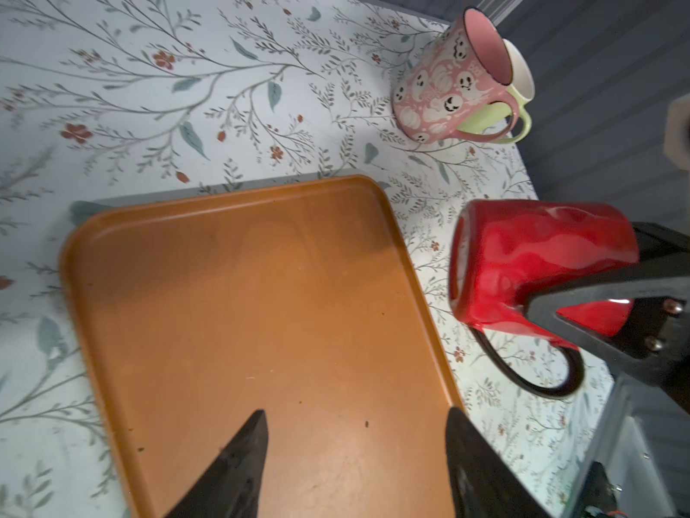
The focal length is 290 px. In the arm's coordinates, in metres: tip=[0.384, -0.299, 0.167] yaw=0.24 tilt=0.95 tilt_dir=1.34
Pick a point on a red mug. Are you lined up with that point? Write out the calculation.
Red mug: pixel (524, 245)
Where the gripper would land, going straight down: (247, 397)
Error right in the image ≈ 0.108 m
Error up in the image ≈ 0.078 m
Image right, in the arm's axes = (cos(yaw), sin(yaw)) = (cos(0.24), sin(0.24)) = (0.971, 0.238)
Image up, in the arm's axes = (-sin(yaw), cos(yaw)) = (-0.238, 0.971)
Move = error right × image right + error up × image up = 0.108 × (0.971, 0.238) + 0.078 × (-0.238, 0.971) = (0.086, 0.101) m
Target = tip + move = (0.384, -0.299) + (0.086, 0.101) = (0.470, -0.198) m
Length of the move = √(0.086² + 0.101²) = 0.133 m
Lined up (within 0.02 m)? 0.133 ≥ 0.02, so no
